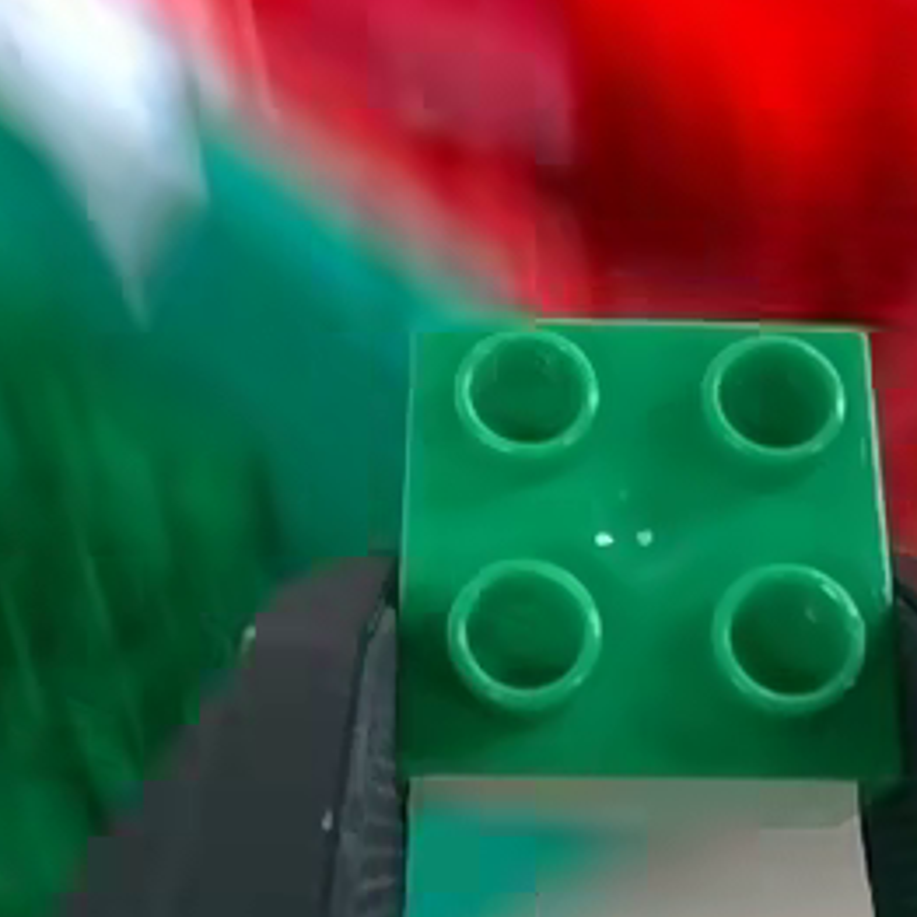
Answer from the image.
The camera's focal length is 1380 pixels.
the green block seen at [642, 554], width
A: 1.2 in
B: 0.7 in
A
